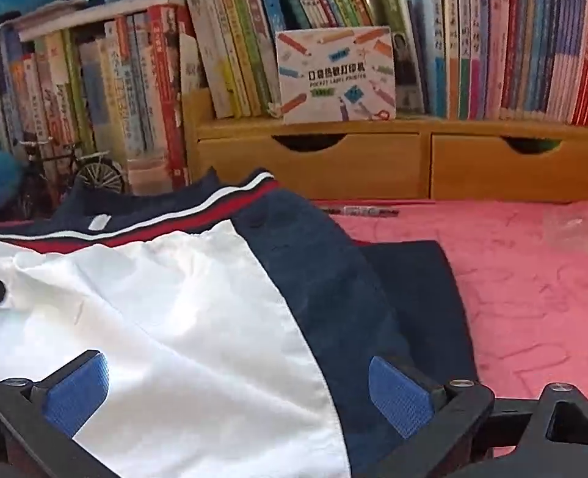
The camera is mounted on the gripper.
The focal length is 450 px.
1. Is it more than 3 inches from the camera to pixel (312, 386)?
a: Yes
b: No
a
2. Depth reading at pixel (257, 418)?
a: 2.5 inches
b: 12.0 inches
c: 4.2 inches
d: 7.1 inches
d
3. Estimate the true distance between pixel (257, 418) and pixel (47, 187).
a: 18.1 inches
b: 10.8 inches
a
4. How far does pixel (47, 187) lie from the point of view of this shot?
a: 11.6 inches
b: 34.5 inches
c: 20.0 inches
c
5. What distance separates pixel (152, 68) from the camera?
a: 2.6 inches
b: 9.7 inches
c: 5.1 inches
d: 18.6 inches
d
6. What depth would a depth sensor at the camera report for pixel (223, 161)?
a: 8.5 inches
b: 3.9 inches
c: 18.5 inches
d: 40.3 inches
c
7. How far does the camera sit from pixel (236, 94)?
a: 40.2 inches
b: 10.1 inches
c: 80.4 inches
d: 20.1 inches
d
